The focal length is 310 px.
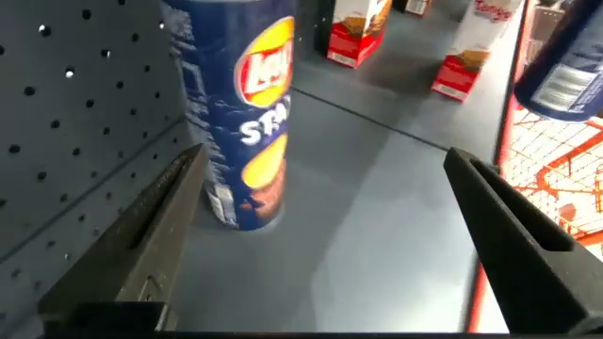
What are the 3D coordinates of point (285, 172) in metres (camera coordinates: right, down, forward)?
(-0.016, 0.000, 0.321)

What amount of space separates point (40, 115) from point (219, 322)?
0.177 metres

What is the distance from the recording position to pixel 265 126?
195 mm

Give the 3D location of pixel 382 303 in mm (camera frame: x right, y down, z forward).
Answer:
(62, 102, 241)

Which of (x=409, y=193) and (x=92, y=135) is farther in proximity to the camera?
(x=409, y=193)

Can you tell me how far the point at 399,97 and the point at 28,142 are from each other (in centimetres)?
37.1

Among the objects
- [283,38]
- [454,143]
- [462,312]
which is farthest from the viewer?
[454,143]

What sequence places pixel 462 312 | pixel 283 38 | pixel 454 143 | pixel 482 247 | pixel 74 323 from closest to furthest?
pixel 74 323, pixel 482 247, pixel 283 38, pixel 462 312, pixel 454 143

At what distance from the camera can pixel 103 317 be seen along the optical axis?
0.204 ft

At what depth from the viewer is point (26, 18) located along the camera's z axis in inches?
6.28

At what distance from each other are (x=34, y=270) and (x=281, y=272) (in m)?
0.178

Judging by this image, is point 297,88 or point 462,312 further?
point 297,88

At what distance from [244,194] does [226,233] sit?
0.058m

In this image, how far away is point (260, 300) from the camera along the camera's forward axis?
0.239 meters

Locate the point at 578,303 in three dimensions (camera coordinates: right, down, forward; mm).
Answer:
(60, 28, 67)

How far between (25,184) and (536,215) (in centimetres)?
26.1

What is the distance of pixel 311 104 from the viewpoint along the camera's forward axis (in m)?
0.387

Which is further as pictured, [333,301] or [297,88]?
[297,88]

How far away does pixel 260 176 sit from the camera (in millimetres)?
226

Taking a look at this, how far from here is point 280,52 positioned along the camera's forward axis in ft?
0.544

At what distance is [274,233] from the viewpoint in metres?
0.277

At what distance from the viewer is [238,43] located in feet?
0.480

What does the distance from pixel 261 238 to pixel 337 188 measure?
0.298 ft
